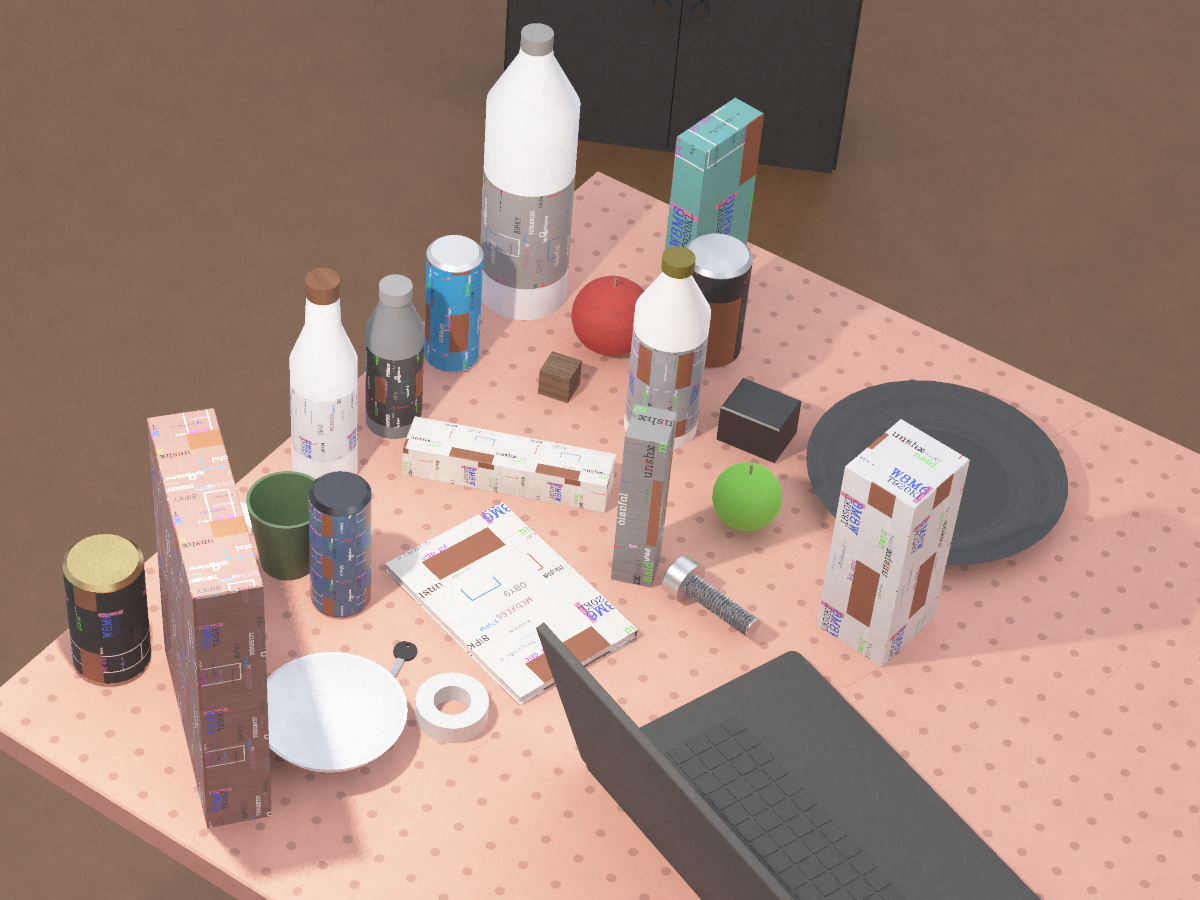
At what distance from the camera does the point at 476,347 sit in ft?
8.220

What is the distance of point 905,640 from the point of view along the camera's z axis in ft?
7.518

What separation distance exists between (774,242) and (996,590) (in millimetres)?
1726

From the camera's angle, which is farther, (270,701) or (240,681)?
(270,701)

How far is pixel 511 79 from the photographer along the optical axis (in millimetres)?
2411

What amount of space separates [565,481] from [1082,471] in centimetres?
49.8

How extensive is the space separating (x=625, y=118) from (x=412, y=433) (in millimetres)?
1813

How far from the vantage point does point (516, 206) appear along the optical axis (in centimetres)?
247.8

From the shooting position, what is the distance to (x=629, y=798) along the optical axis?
2094mm

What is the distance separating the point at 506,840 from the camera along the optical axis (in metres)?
2.115

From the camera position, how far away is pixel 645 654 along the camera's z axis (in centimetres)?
226.9

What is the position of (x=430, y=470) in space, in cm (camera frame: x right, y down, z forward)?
(-15.6, 1.9, 239.8)

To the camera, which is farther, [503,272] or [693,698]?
[503,272]

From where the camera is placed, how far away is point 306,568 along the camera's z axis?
230.2cm

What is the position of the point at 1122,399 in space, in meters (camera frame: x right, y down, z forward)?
(0.762, -0.074, 3.809)

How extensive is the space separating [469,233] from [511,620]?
1.781m

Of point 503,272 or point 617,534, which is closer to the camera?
point 617,534
